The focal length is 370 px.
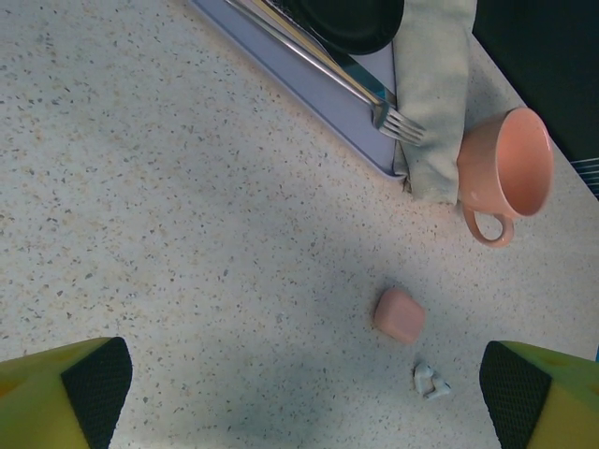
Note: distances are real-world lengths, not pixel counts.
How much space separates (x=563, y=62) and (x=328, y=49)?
337 mm

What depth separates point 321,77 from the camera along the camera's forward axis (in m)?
0.334

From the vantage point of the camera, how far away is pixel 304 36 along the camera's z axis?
31.7 cm

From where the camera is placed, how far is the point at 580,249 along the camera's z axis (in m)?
0.621

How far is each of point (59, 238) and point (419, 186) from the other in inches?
11.97

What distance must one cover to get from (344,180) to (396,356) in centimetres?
19.7

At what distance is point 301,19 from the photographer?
312 mm

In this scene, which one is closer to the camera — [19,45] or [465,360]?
[19,45]

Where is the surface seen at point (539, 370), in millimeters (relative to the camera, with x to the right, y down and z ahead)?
(46, 28, 69)

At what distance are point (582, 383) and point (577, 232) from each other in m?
0.692

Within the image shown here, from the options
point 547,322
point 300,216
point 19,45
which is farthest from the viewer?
point 547,322

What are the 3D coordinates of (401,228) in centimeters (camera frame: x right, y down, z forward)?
(11.0, 0.5, 39.2)

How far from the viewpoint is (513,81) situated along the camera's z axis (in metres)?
0.512

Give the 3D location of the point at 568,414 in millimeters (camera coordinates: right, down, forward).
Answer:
(47, 33, 63)

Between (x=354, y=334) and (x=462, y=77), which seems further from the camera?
(x=462, y=77)

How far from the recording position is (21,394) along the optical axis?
0.209 ft

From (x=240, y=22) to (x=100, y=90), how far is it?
0.123 meters

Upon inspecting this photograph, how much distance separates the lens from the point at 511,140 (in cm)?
42.2

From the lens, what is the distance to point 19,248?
0.220m

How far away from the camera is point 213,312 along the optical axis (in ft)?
0.930

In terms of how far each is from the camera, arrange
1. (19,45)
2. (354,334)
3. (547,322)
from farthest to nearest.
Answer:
(547,322)
(354,334)
(19,45)

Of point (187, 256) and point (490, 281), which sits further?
point (490, 281)

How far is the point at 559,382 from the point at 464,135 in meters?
0.380
